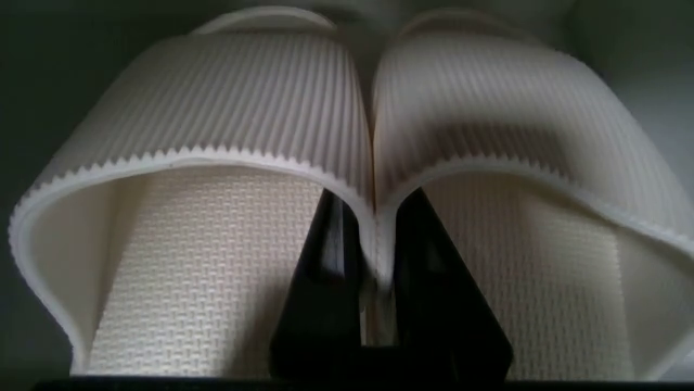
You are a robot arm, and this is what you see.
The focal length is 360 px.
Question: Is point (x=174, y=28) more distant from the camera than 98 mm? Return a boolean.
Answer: true

